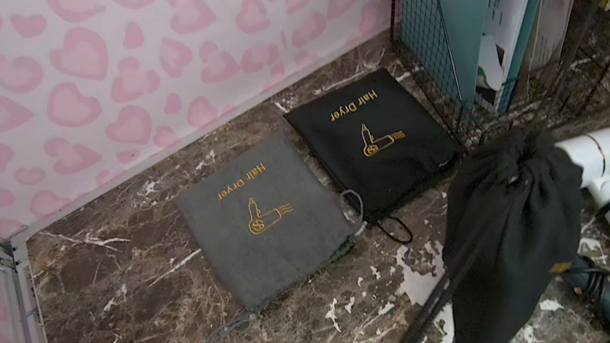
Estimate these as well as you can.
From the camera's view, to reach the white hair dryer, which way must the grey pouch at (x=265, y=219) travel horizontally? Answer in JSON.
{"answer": "right"}

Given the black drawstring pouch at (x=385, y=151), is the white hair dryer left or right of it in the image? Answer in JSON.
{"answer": "right"}

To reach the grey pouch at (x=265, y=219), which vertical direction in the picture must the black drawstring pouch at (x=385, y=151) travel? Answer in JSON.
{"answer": "down"}

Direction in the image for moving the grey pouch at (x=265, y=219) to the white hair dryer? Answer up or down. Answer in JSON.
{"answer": "up"}

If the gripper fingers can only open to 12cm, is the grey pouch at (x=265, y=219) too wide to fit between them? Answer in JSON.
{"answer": true}

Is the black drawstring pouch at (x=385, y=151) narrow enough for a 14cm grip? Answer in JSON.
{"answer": false}

